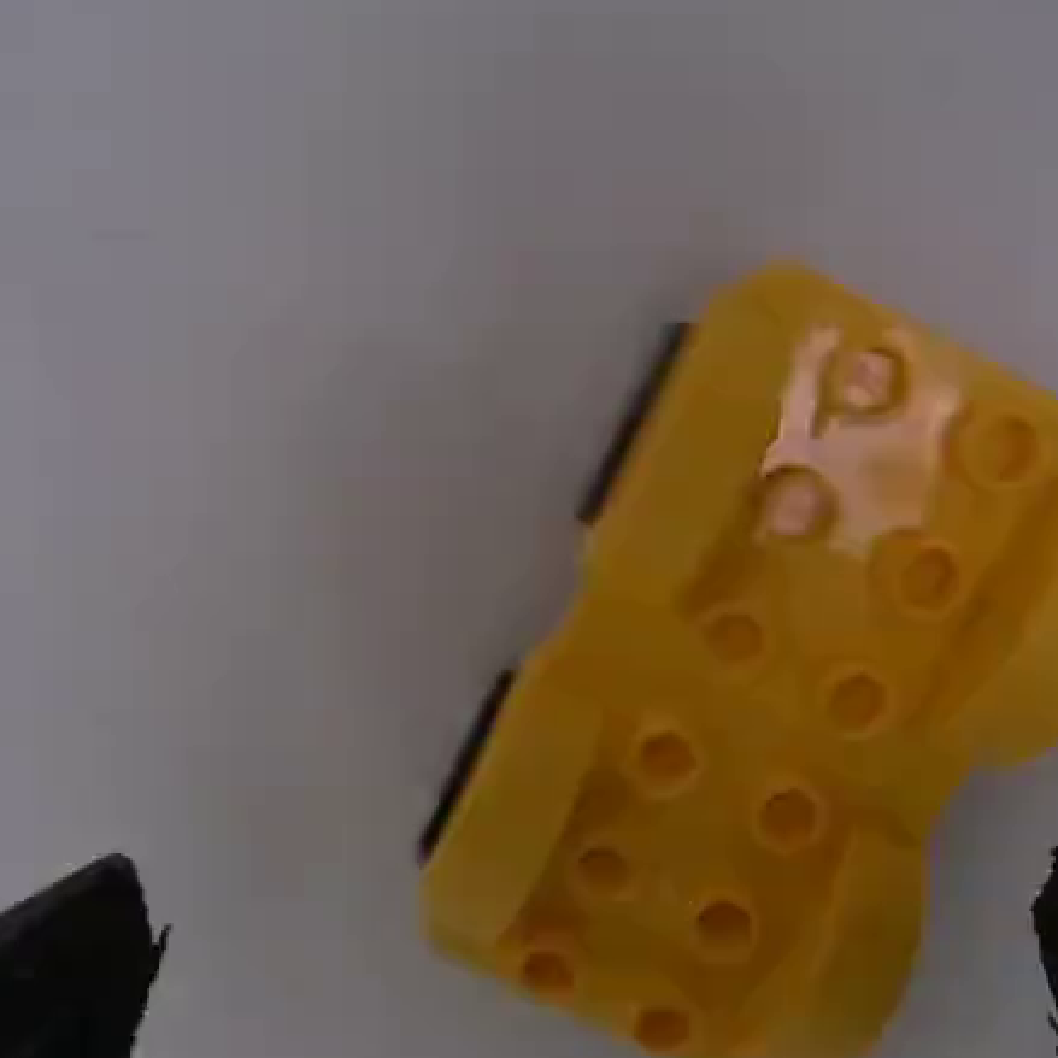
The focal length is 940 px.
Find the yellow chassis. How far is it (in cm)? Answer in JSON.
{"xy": [782, 678], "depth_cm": 10.7}
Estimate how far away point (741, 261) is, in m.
0.120
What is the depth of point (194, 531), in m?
0.131
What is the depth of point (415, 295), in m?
0.123
